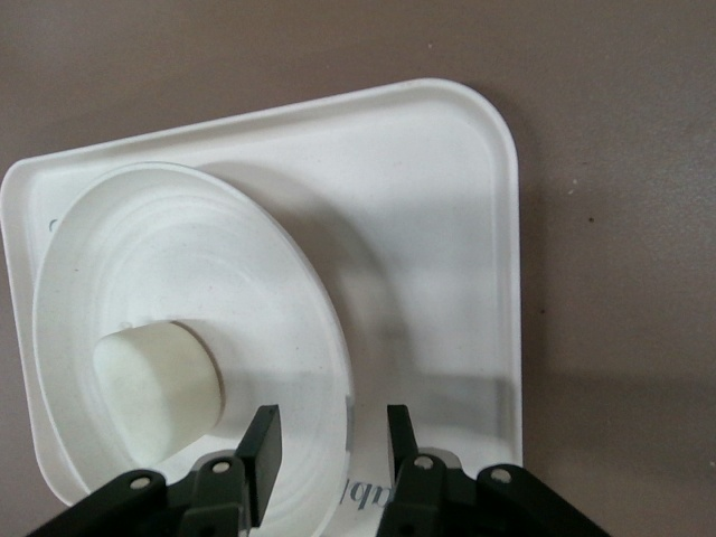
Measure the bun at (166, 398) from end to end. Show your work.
True size ≈ 6.0 cm
Endpoints: (134, 328), (188, 445)
Apparent size = √((188 − 134)² + (445 − 328)²) = 129 px
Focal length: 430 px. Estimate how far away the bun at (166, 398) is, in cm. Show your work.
Depth = focal length × true size / apparent size = 430 × 6.0 / 129 = 20.0 cm
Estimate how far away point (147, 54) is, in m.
0.221
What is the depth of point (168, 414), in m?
0.190
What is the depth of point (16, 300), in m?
0.280
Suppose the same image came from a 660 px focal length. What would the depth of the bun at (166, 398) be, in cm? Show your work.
Depth = focal length × true size / apparent size = 660 × 6.0 / 129 = 30.7 cm
